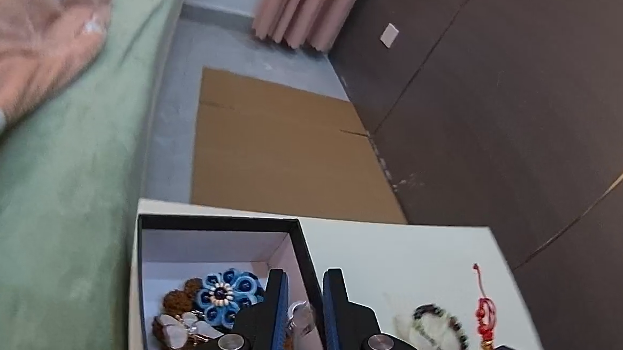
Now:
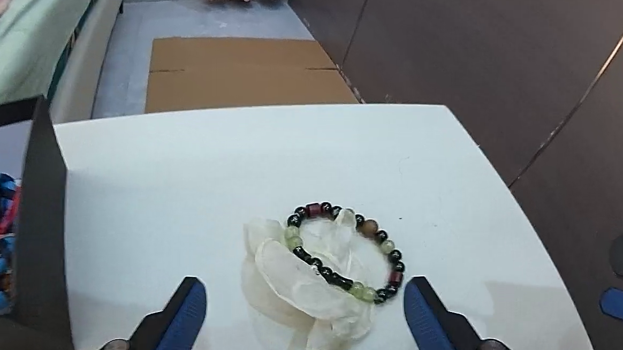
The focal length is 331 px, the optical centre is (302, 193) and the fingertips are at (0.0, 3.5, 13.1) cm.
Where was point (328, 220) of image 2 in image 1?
[435, 316]
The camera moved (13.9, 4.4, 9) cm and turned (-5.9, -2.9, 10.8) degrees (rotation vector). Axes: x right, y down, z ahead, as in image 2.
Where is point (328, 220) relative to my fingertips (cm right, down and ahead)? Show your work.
Match in image 1: (435, 316)
Lens distortion: too large to triangulate
Depth: about 19.0 cm
Right of the camera = (x - centre x) * depth / focal length = (328 - 302) * 19.0 / 331 = 1.5 cm
Down from the camera = (y - centre y) * depth / focal length = (220 - 193) * 19.0 / 331 = 1.5 cm
From the fingertips = (right, down, depth) - fingertips = (1.5, 1.5, 19.0) - (0.0, 3.5, 13.1) = (1.5, -2.0, 5.9) cm
Would closing now pinch that exact spot? no
